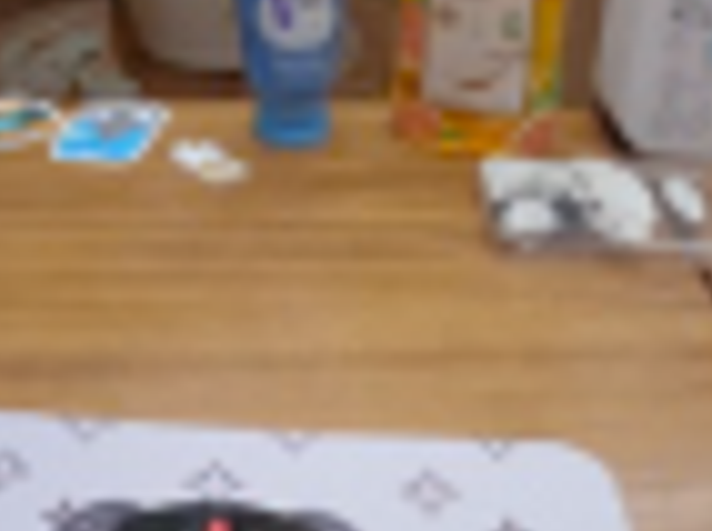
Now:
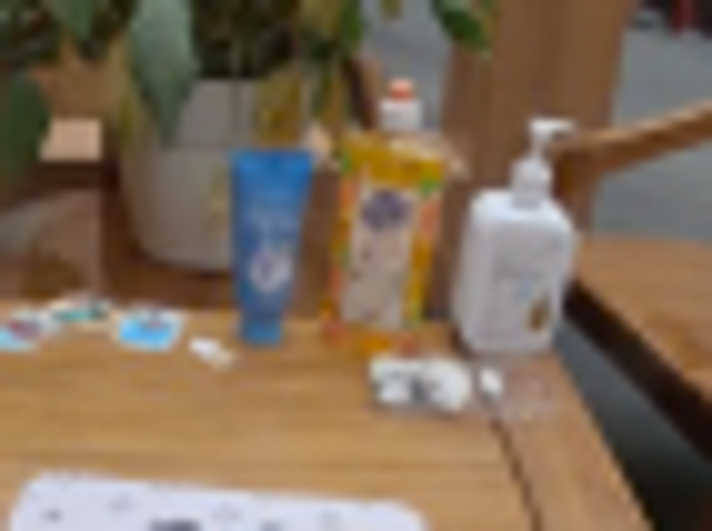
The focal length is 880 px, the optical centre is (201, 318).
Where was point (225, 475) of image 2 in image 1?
[219, 394]
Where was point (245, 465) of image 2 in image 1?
[260, 371]
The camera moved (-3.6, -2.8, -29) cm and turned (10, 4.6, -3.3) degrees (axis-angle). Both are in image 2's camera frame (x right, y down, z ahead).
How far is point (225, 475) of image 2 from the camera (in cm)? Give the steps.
In image 1: (219, 394)
Lens distortion: small
Without the rotation = (219, 394) rotated by (-10, -4.6, 3.3) degrees = (139, 552)
Disparity in x = 139 - 225 = -86 px
Pixels from centre = 139 - 201 = -62 px
Depth = (focal length × move right - pixels from centre × move ahead) / disparity = (880 × (-3.6) - (-62) × (-29)) / (-86) = (-3168 - 1798) / (-86) = -4966 / (-86) = 57.7 cm
